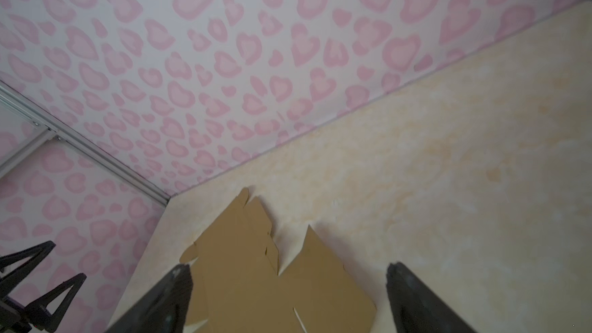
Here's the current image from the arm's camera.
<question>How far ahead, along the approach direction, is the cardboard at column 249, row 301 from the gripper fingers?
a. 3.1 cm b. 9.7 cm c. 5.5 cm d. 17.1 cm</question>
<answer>d.</answer>
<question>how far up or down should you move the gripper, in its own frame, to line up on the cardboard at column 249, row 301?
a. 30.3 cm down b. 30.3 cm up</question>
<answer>a.</answer>
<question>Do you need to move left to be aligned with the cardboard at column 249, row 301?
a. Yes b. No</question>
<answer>a.</answer>
